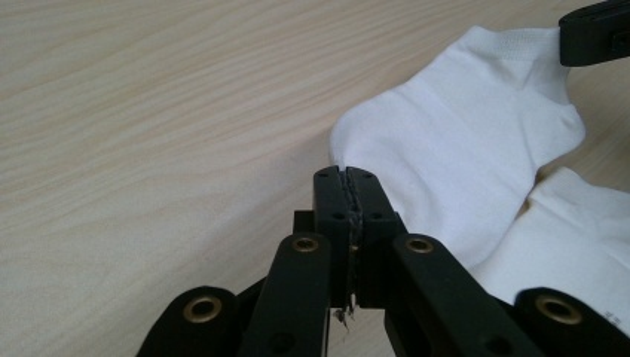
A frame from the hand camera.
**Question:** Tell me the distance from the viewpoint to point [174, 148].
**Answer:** Maybe 6 inches.

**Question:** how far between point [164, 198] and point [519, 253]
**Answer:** It comes to 7 inches.

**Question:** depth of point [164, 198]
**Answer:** About 6 inches from the camera.

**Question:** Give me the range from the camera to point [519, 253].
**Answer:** Looks like 7 inches.

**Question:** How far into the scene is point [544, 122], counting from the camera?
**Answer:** Point [544, 122] sits about 7 inches away.

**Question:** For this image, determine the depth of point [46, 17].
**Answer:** I'd say 7 inches.

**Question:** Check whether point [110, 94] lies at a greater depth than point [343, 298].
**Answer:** Yes.

